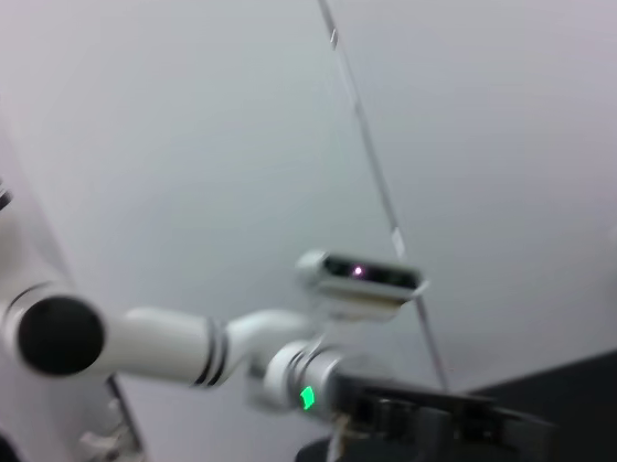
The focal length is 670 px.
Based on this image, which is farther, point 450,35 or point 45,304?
point 450,35

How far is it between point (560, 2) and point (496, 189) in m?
0.216

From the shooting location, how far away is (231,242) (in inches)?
31.25

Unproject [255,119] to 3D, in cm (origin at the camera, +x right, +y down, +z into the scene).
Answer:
(-6.1, -12.8, 77.1)

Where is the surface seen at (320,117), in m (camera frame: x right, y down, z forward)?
(0.014, -0.130, 0.765)

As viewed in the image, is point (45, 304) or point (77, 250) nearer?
point (45, 304)

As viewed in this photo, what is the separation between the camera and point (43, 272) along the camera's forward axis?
530 mm

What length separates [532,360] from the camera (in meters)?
0.796

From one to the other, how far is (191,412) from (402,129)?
1.423ft

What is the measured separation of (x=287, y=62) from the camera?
75.9cm

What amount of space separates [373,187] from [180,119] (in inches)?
9.29

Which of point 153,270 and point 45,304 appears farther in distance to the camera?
point 153,270

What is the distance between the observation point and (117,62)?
2.533 feet

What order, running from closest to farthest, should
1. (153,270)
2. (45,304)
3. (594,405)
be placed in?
1. (45,304)
2. (594,405)
3. (153,270)

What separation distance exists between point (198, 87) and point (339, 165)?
184 mm

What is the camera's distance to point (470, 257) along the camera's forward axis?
2.561 ft

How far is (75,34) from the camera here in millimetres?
770

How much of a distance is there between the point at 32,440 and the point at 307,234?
2.568 meters

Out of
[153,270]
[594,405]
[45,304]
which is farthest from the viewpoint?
[153,270]

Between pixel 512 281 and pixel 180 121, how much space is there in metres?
0.429

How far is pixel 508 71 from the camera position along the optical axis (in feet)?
2.481

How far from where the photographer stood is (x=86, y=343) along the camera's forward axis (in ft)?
1.692

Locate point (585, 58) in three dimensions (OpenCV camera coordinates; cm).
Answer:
(31.2, -19.4, 76.0)
